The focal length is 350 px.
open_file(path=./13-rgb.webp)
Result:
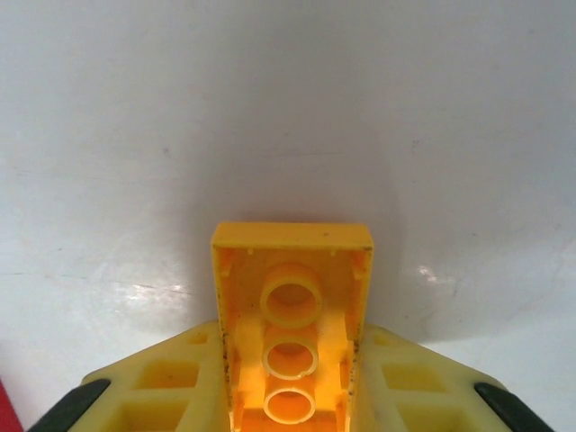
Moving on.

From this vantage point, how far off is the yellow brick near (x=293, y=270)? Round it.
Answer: ~7 centimeters
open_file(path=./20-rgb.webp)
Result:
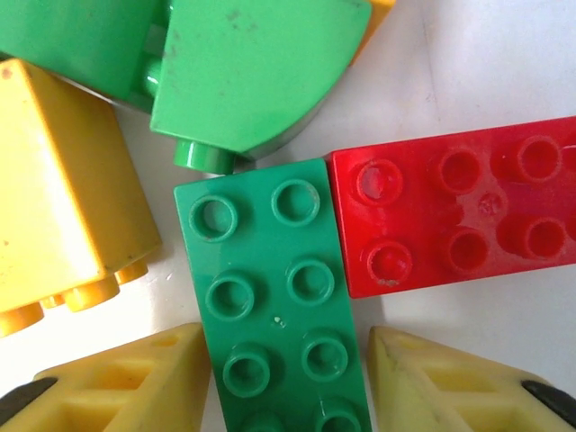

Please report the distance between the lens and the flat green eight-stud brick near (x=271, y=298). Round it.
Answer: ~7 centimeters
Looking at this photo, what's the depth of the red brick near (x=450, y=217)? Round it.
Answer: ~7 centimeters
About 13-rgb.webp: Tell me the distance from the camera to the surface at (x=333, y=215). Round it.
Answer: ~8 centimeters
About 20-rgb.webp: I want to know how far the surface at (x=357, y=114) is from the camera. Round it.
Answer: ~9 centimeters
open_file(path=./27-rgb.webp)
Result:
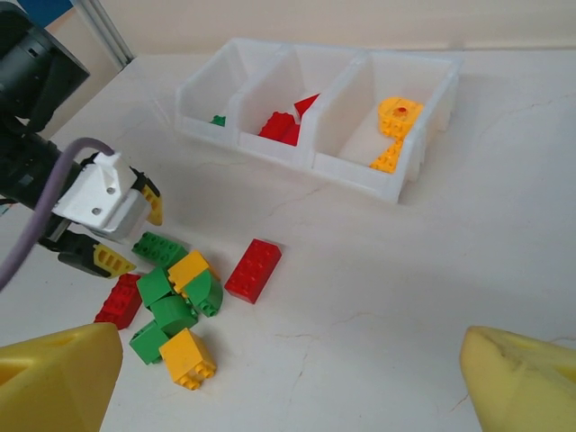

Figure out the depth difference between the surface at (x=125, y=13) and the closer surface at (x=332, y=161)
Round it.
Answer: ~39 centimeters
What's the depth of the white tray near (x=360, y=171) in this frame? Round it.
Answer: ~38 centimeters
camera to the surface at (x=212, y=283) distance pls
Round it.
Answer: ~36 centimeters
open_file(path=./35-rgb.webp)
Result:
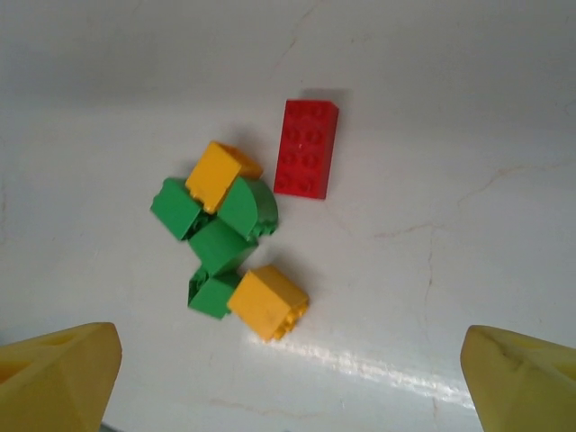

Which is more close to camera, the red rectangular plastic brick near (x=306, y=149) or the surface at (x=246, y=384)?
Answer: the red rectangular plastic brick near (x=306, y=149)
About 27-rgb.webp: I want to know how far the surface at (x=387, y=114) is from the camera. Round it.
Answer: ~44 centimeters
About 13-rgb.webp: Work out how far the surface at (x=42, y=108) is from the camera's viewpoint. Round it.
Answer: ~7 centimeters
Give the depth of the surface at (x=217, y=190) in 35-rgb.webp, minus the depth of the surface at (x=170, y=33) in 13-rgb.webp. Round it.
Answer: 18 centimeters
